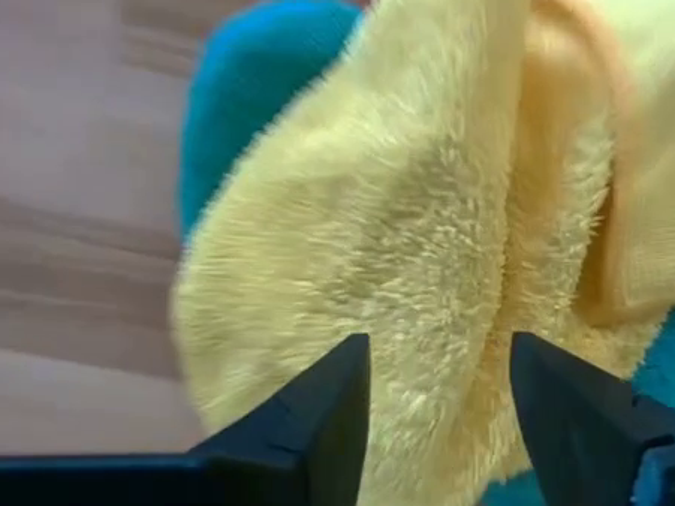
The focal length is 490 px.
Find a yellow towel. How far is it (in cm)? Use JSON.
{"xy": [400, 219], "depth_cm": 12.2}
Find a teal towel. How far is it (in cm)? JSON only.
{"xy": [274, 45], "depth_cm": 13.7}
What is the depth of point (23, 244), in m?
0.17
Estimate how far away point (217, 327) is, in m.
0.14
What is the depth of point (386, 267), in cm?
12.6
